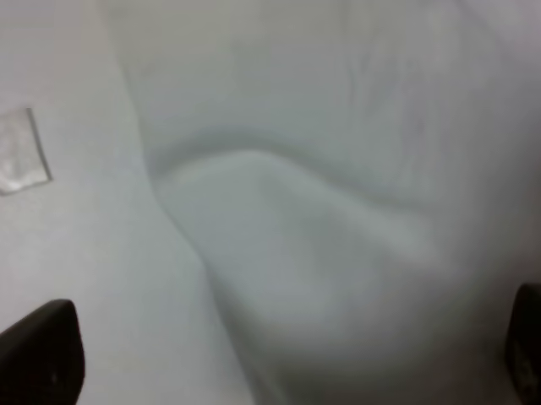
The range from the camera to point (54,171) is 7.4 inches.
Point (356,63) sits 7.3 inches from the camera.
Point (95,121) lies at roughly 7.3 inches from the camera.
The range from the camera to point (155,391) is 7.3 inches.
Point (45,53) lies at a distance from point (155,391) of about 5.0 inches.
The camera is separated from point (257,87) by 7.3 inches.
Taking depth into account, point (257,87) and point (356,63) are 1.4 inches apart.
